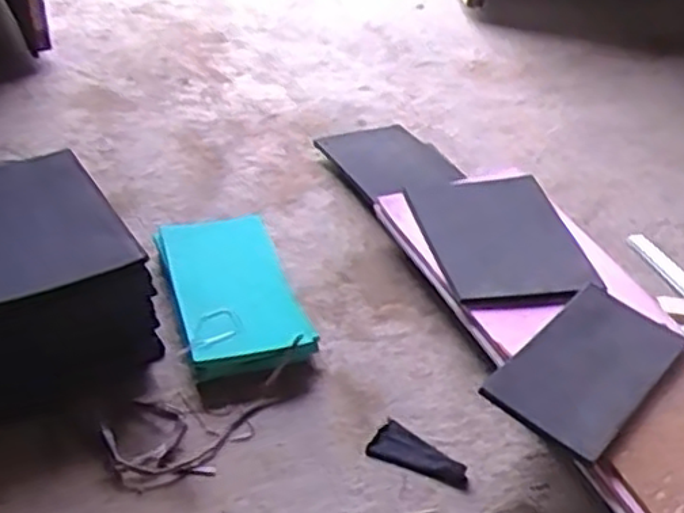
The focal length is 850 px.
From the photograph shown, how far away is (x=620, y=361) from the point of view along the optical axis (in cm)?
104.0

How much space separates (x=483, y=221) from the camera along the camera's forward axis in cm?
129.2

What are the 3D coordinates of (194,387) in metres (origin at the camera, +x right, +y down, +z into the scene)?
(-0.184, 0.164, 1.063)

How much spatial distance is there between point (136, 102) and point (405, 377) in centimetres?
83.8

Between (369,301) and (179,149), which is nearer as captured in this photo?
(369,301)

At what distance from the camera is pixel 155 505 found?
94.8cm

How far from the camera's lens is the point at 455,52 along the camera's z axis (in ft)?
6.23

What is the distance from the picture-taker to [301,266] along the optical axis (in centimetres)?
128.1

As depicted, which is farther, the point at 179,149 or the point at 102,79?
the point at 102,79

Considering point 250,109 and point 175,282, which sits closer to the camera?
point 175,282

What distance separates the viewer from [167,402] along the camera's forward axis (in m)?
1.04

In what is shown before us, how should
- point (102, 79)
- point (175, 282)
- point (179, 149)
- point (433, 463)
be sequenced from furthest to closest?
point (102, 79) → point (179, 149) → point (175, 282) → point (433, 463)

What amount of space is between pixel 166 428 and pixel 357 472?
233 mm

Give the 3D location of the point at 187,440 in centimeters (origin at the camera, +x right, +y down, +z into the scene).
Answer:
(-18.1, 21.6, 99.7)

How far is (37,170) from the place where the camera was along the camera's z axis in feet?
3.95

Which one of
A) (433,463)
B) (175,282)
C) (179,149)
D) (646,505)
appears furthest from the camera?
(179,149)

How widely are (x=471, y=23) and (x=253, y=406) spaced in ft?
4.33

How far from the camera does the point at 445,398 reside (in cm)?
107.9

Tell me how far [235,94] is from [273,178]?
0.30 metres

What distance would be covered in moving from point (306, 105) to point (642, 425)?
3.165 feet

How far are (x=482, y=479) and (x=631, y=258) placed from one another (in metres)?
0.54

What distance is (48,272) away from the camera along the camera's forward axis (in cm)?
99.4

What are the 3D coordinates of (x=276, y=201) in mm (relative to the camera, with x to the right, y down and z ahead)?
(-108, -90, 1404)
